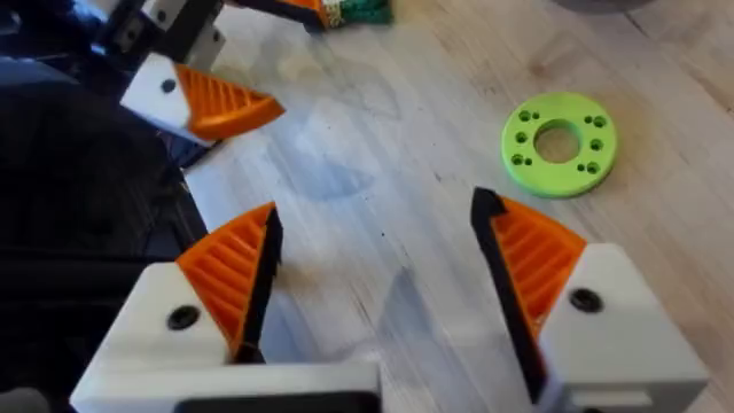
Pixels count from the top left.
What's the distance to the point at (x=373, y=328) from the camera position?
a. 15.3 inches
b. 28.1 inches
a
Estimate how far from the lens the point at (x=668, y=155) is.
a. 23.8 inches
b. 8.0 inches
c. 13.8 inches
c
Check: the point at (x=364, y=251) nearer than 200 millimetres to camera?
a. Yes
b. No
b
